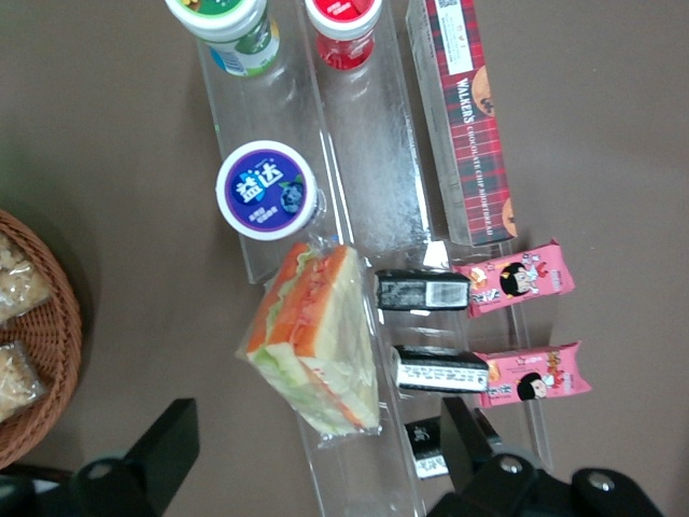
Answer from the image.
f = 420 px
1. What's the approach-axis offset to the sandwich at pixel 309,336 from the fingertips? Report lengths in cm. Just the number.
5.8
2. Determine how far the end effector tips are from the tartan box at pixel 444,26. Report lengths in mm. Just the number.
322
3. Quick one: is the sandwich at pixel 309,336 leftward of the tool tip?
yes
